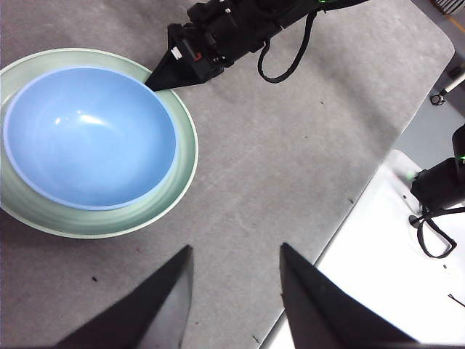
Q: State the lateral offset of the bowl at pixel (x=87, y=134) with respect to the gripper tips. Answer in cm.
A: left 15.3cm
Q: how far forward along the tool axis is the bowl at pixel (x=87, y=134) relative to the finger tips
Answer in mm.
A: about 222mm
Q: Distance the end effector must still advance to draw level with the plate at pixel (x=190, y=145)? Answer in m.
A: about 0.235m
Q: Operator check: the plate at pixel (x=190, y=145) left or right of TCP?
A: left
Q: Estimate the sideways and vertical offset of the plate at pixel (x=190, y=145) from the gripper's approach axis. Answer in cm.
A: left 5.1cm; down 2.3cm
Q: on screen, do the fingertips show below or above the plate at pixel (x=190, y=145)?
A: below
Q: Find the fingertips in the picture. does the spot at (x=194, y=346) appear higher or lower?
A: lower
